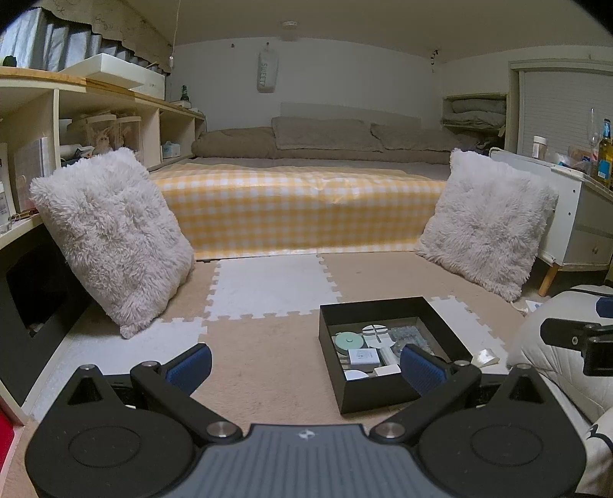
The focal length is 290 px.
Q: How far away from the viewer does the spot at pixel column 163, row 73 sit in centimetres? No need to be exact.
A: 148 cm
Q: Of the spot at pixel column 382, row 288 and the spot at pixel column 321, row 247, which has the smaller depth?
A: the spot at pixel column 382, row 288
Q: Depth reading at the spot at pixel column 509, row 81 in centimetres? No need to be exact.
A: 117 cm
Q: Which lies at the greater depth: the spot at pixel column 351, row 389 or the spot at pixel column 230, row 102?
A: the spot at pixel column 230, row 102
